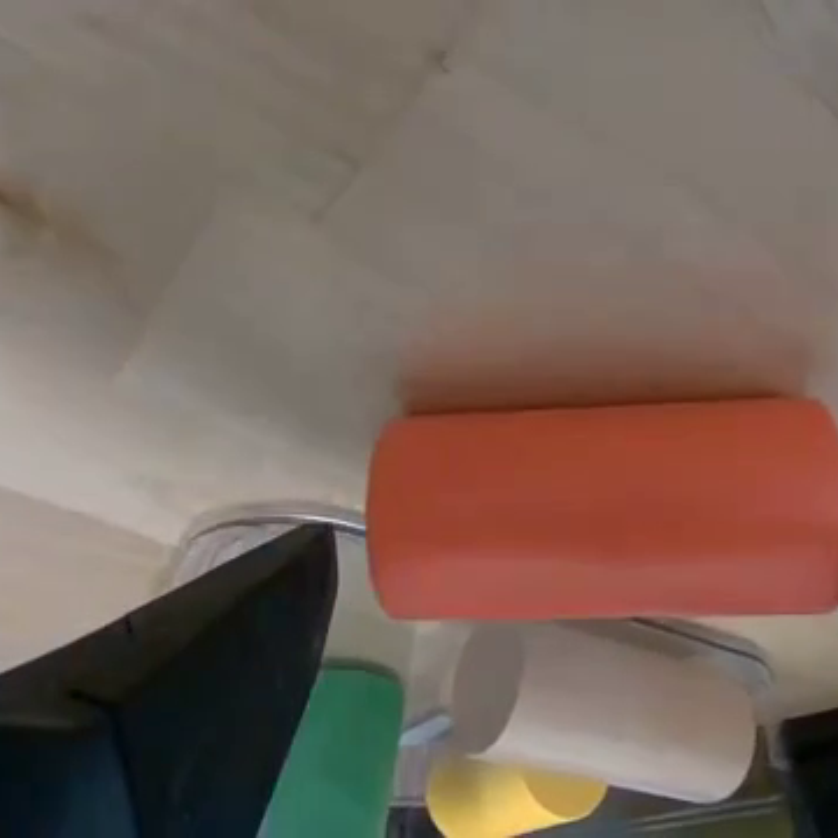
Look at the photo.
Estimate the distance from the fingertips to the yellow cylinder. (Unit: centimetres) No need to be exact.
10cm.

Could you estimate how far the orange block is from the fingertips of the gripper (centimetres)? No need to be exact.
2cm.

